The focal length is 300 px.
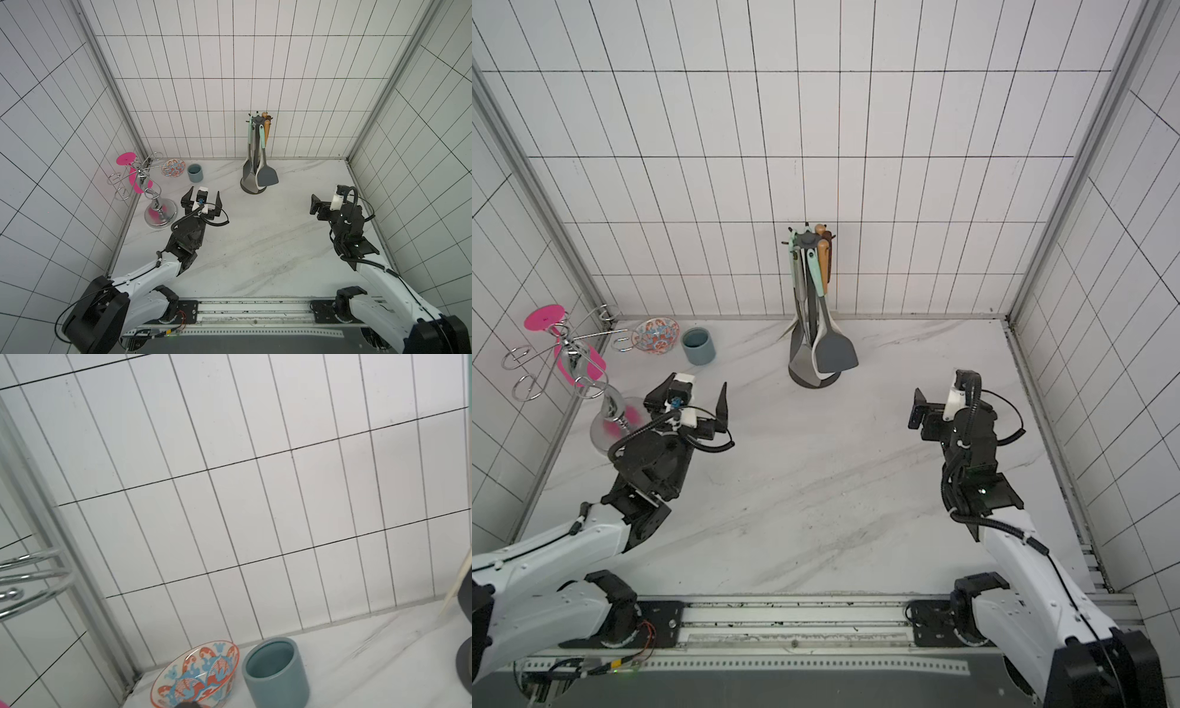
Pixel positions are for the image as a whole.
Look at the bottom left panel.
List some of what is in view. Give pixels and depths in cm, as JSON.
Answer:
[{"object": "cup", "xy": [277, 678], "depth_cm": 35.7}]

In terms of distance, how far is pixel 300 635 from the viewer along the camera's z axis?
1.675ft

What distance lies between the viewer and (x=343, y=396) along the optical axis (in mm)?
436

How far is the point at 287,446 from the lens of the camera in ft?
1.57

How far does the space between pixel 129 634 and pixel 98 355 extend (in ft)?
1.42

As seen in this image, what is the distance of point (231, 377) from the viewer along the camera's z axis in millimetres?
469

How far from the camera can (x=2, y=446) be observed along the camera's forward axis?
541 mm

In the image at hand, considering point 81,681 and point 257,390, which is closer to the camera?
point 257,390

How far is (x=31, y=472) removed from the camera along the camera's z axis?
56.2 centimetres

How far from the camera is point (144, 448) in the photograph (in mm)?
529

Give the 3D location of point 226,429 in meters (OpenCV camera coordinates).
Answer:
(-0.008, -0.143, 0.493)

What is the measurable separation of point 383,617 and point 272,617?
20.5 cm

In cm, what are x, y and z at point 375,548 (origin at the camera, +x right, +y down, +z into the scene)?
(24.4, 2.9, 49.3)

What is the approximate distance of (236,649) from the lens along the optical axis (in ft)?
1.54

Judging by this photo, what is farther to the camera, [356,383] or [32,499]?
[32,499]

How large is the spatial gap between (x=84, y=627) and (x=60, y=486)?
0.22m

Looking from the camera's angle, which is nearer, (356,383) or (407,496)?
(356,383)

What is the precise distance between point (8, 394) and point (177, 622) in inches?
15.61
